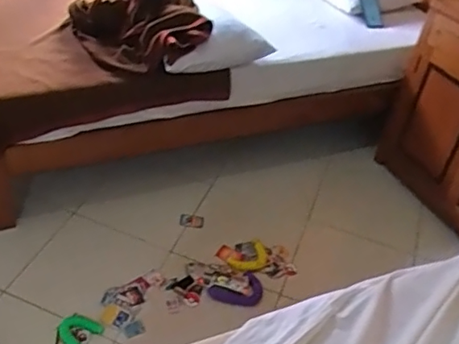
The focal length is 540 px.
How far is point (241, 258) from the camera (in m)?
1.85
